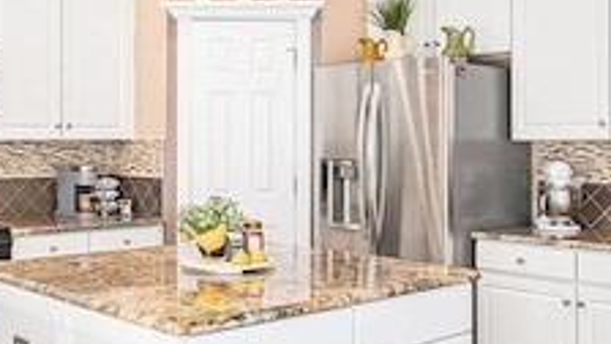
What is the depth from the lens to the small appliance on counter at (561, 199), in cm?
444.1
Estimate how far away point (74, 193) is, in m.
5.266
